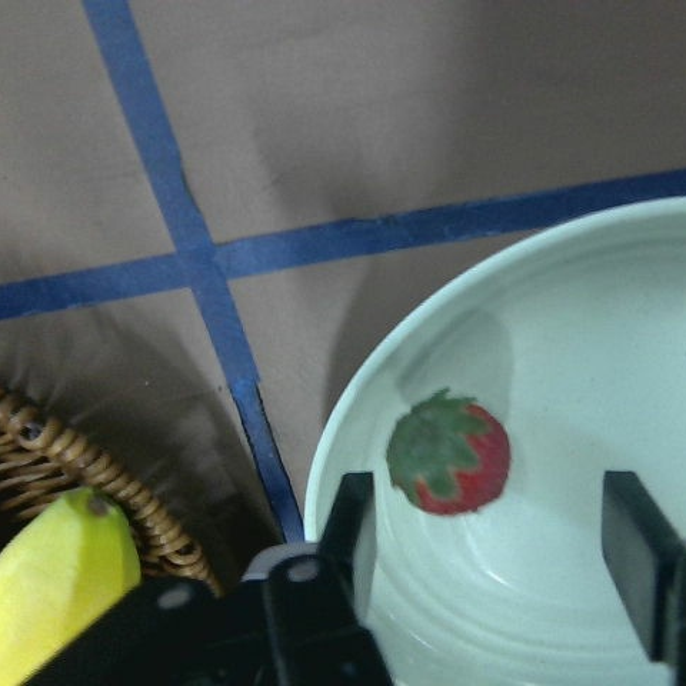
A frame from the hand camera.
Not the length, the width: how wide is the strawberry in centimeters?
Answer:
3.1
